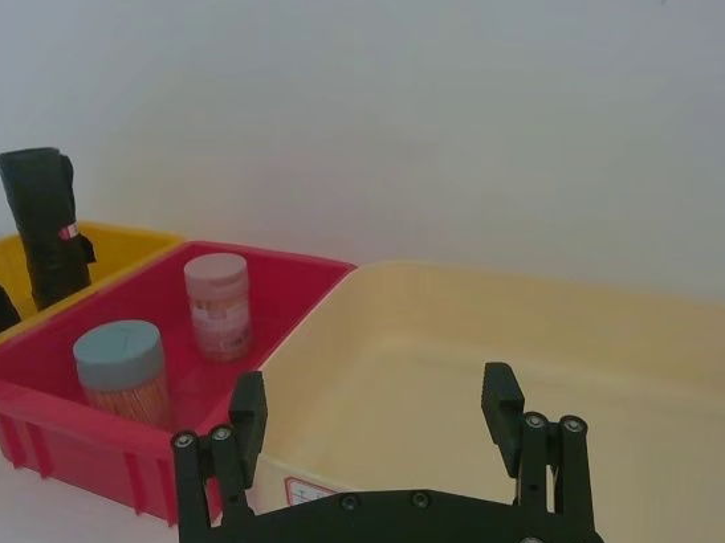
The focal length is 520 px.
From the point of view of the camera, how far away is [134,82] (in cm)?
53.4

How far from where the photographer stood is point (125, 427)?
0.873ft

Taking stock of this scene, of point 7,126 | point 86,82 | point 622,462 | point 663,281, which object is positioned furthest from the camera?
point 7,126

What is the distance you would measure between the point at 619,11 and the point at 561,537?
0.38m

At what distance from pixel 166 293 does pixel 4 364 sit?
0.15 m

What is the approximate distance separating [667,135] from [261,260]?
1.126 feet

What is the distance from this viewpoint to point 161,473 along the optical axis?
26.8 cm

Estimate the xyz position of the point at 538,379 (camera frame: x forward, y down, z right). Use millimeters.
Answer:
(414, 86, 140)

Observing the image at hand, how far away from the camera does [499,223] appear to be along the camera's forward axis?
0.47 m

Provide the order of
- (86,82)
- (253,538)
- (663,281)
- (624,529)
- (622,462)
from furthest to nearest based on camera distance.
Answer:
(86,82), (663,281), (622,462), (624,529), (253,538)

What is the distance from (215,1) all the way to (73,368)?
1.118 ft

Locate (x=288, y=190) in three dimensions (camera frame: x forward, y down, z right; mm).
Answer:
(525, -82, -75)

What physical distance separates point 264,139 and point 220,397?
256 millimetres

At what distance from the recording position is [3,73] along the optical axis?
58.3 centimetres

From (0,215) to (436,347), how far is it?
612 mm

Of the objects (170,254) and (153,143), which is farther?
(153,143)

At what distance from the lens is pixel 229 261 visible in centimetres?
42.0

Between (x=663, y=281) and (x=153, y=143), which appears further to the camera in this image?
(x=153, y=143)

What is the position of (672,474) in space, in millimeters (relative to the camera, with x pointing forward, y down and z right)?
(328, 129, 196)

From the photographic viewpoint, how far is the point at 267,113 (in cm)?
50.0

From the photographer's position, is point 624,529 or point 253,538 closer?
point 253,538

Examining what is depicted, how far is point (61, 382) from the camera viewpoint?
364mm

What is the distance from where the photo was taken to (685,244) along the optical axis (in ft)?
1.39
